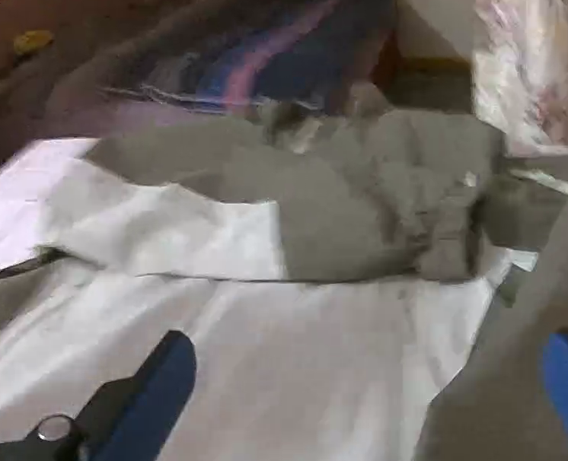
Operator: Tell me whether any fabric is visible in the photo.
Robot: Yes, there is.
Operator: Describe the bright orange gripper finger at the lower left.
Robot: That finger is blue and black, not orange.
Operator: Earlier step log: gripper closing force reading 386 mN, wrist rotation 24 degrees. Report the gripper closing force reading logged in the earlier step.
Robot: The logged gripper closing force was 386 mN.
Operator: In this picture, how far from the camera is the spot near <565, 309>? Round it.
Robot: 10 inches
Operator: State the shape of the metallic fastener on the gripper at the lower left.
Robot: The metallic fastener looks round.
